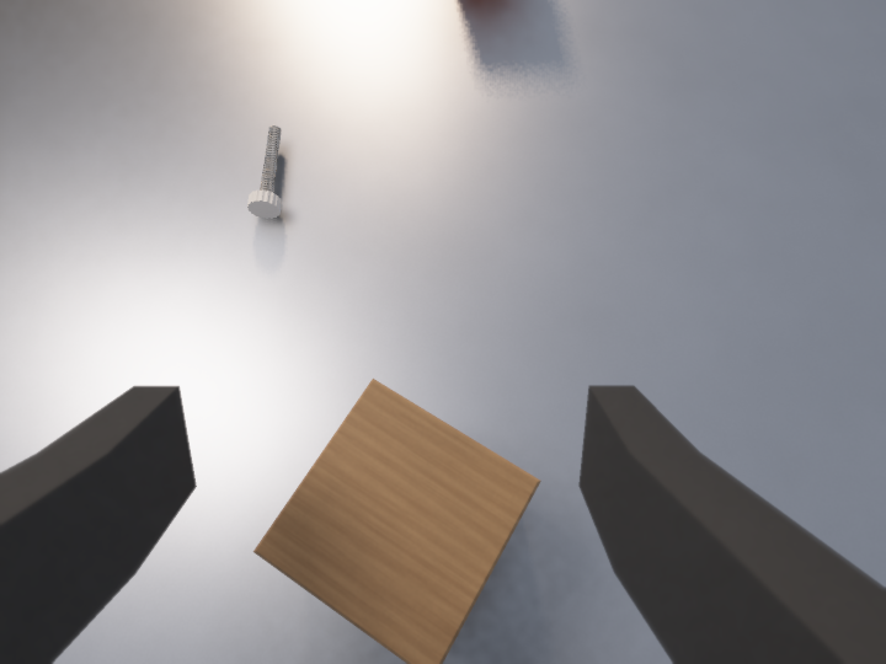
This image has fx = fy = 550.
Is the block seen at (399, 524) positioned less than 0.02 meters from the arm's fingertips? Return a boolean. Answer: False
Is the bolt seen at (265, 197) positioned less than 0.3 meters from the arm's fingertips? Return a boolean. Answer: True
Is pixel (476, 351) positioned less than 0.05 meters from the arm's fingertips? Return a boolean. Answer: False
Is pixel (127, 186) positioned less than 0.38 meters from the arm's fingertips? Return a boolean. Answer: True
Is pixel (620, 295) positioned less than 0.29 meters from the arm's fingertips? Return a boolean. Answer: True
